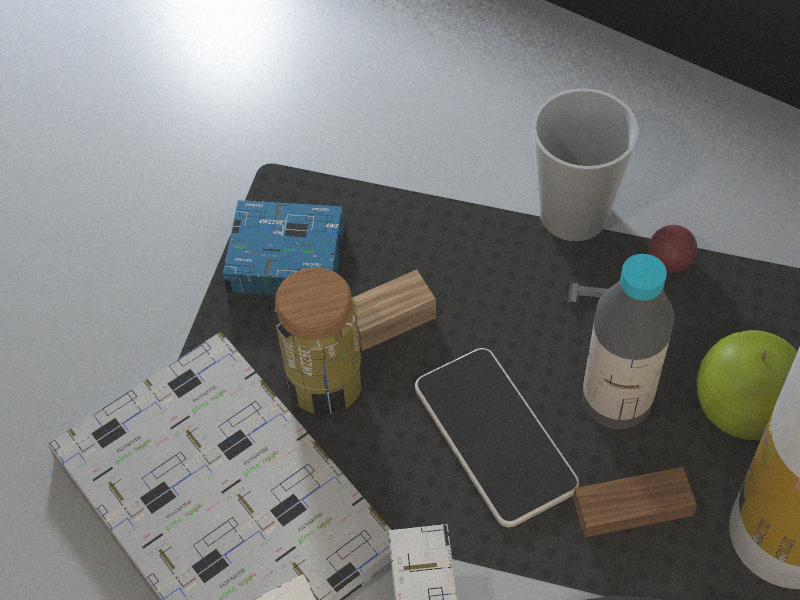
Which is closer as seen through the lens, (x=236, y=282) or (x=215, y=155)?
(x=236, y=282)

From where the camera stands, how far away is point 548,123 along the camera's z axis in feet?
3.67

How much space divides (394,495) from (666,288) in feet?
0.96

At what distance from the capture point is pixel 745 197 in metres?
1.18

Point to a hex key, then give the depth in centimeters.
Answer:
(582, 291), 112.6 centimeters

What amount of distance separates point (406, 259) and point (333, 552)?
28.0 centimetres

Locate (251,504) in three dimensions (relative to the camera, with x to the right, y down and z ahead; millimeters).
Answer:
(-110, 151, 1010)

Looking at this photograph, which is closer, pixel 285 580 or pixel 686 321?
pixel 285 580

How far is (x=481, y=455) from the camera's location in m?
1.04

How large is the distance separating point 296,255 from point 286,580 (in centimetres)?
28.1

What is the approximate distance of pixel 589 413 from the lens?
3.502ft

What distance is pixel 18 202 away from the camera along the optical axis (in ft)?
3.94

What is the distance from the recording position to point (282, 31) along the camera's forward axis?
130.8 cm

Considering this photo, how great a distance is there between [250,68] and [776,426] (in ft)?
2.08

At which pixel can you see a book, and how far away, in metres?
(221, 486), 1.019 metres

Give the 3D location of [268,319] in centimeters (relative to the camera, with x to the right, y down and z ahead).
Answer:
(-10.8, 1.6, 112.7)

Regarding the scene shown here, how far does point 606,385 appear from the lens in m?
1.02

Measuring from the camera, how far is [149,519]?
1006 mm
